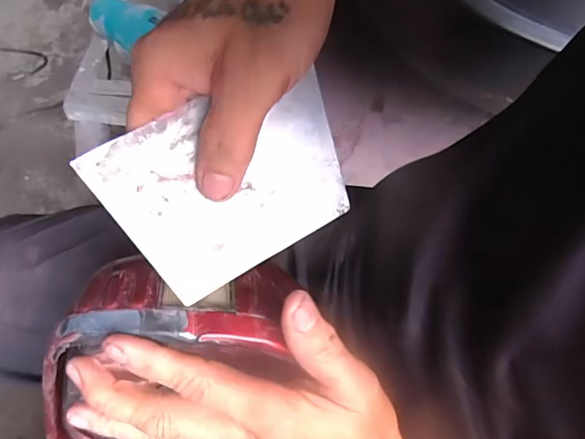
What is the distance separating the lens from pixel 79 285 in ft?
1.13

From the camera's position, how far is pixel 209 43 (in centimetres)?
17.5

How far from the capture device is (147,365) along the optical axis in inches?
8.10

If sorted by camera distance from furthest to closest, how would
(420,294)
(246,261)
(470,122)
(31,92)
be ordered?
(470,122) → (31,92) → (420,294) → (246,261)

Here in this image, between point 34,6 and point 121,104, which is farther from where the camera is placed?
point 34,6

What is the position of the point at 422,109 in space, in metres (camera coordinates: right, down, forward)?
(0.301, -0.261, 1.088)

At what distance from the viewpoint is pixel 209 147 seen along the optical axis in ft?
0.64

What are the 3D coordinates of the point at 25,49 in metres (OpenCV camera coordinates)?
(-0.680, -0.431, 1.044)

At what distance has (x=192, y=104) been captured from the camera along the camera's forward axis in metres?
0.20

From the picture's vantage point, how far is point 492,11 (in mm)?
521

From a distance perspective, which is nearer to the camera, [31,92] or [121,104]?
[121,104]

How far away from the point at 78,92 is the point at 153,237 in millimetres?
413

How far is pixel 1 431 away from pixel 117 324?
0.61 m

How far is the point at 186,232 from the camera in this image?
0.702ft

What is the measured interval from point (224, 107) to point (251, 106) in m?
0.01

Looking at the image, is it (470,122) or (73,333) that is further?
(470,122)

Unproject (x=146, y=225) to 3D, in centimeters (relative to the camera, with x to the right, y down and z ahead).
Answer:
(-6.9, 0.3, 20.4)

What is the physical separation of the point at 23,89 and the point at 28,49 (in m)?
0.14

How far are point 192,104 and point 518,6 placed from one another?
0.45 meters

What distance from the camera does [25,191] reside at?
85.2 centimetres

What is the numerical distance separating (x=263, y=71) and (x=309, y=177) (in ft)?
0.23

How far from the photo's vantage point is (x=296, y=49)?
0.600 ft

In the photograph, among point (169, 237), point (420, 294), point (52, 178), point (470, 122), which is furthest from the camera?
point (470, 122)
